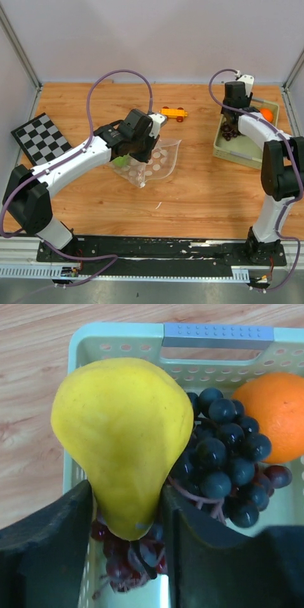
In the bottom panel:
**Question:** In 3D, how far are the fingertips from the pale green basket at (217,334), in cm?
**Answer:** approximately 12.5 cm

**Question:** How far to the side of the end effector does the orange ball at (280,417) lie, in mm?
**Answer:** 109 mm to the right

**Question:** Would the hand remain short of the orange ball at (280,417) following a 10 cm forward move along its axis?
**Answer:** nope

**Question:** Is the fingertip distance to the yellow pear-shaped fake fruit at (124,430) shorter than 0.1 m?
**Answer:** yep

